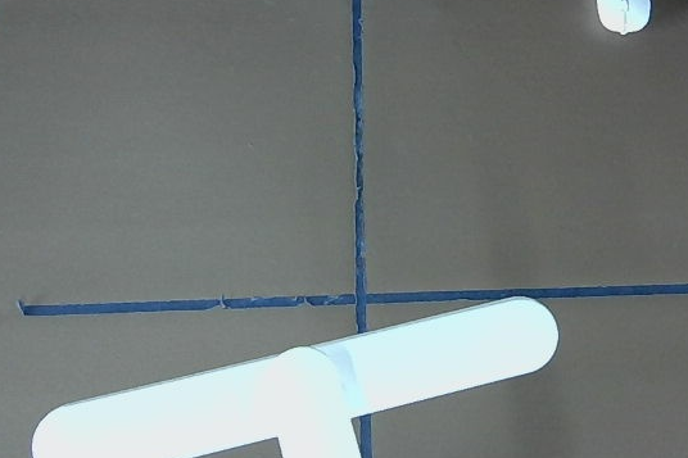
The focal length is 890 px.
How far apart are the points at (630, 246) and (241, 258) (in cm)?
37.8
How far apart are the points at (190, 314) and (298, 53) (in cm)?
30.1
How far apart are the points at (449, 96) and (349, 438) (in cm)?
54.4
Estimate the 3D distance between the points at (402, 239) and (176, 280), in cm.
21.8
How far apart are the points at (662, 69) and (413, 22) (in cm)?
27.5
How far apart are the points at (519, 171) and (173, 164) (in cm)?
34.6
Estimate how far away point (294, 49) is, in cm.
94.9
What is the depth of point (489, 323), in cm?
47.9
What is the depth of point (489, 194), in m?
0.884
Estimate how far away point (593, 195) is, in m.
0.890
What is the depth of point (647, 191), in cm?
89.2
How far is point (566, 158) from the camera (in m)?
0.909
